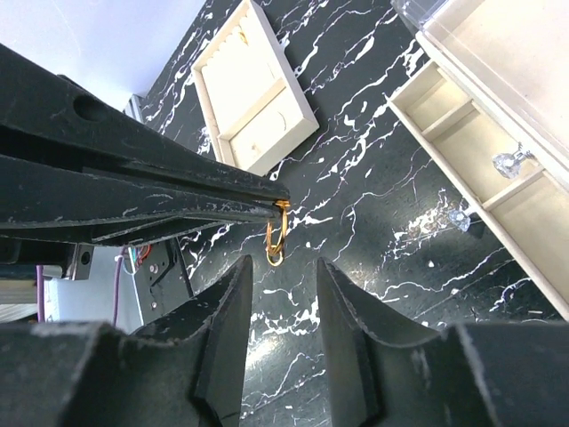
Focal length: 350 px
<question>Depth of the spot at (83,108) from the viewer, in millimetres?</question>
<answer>105 millimetres.</answer>
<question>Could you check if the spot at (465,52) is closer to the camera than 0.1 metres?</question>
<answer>No.</answer>
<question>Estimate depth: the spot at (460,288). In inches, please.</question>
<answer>10 inches.</answer>
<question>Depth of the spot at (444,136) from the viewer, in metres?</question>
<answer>0.28 metres.</answer>
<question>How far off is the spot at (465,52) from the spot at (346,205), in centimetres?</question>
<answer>16 centimetres.</answer>
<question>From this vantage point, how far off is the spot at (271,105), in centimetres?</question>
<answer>43 centimetres.</answer>
